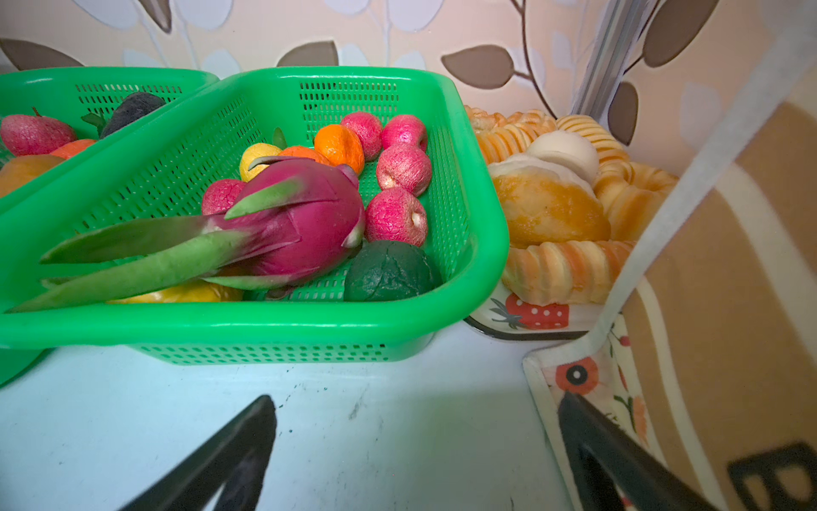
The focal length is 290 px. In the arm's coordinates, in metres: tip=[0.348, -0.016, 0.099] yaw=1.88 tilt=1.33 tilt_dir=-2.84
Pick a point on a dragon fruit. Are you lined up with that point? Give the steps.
Dragon fruit: pixel (305, 226)
Spot straight below the gripper: (410, 485)
Gap right in the image: about -0.070 m
Gap up in the image: about 0.110 m
Image right, in the arm's axes = (cos(yaw), sin(yaw)) = (cos(1.88), sin(1.88)) = (-0.304, 0.953)
Image up, in the arm's axes = (-sin(yaw), cos(yaw)) = (-0.953, -0.304)
Move = gap right * image right + gap up * image up = -0.070 * (-0.304, 0.953) + 0.110 * (-0.953, -0.304) = (-0.084, -0.100) m
New position = tip + move = (0.348, -0.016) + (-0.084, -0.100) = (0.264, -0.116) m
Length of the move = sqrt((-0.084)^2 + (-0.100)^2) = 0.131 m
Lined up (within 0.02 m)? 0.131 >= 0.02, so no
